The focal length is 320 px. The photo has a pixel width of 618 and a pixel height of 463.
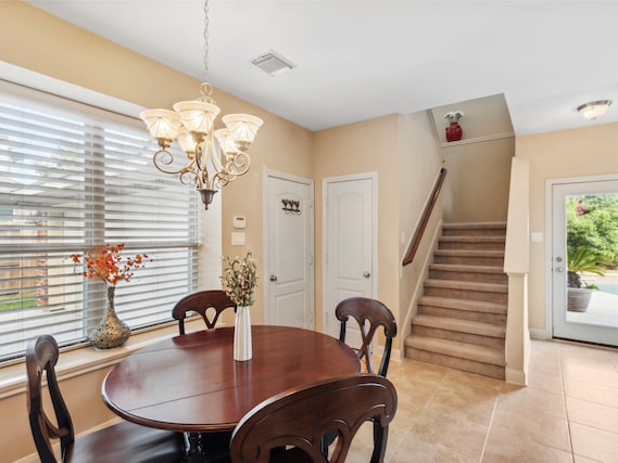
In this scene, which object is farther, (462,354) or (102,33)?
(462,354)

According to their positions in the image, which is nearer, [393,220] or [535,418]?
[535,418]

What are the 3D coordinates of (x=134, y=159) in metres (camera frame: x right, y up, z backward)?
(-1.34, 0.55, -2.42)

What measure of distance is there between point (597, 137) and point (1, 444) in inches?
232

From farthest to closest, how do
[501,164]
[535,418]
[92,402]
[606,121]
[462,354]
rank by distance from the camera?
[501,164] > [606,121] > [462,354] > [535,418] > [92,402]

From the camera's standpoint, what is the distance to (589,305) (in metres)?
3.98

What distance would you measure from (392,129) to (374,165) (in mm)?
418

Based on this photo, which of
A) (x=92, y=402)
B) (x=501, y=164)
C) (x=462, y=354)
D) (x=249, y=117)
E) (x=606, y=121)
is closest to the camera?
(x=249, y=117)

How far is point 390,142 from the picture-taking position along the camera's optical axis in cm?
356

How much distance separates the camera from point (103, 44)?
2060mm

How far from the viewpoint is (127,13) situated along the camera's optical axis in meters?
1.83

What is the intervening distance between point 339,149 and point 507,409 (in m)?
2.94

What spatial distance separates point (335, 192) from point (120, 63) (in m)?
2.48

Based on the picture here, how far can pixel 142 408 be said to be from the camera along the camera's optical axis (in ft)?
3.61

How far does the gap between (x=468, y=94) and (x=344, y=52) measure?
1431mm

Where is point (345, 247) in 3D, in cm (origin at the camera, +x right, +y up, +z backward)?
(43, -19, -384)

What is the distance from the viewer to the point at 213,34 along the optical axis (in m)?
2.04

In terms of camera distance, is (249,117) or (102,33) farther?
(102,33)

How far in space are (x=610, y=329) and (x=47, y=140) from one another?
5711 mm

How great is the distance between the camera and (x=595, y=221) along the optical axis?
3959 millimetres

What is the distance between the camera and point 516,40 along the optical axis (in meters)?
2.22

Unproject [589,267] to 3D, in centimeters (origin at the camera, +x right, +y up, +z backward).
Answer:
(330, -42, -399)

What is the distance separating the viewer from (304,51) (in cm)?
227
